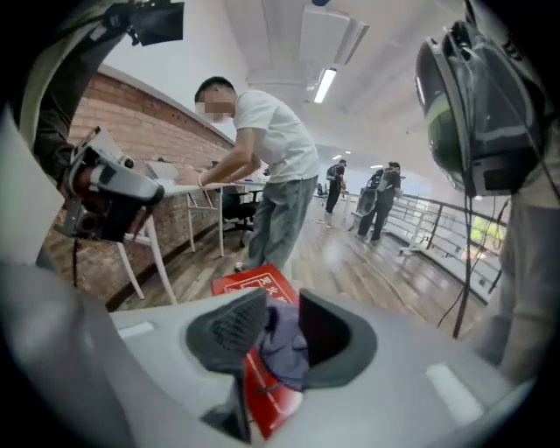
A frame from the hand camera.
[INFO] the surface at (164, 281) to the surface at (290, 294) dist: 25.9 inches.
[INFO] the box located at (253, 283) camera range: 12.8 inches.
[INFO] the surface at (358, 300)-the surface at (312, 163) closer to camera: The surface at (312, 163).
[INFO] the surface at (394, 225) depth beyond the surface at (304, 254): 44.5 inches.
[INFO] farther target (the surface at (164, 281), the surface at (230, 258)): The surface at (230, 258).
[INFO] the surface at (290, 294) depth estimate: 11.5 inches.
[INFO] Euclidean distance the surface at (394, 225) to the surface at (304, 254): 111.2 inches.
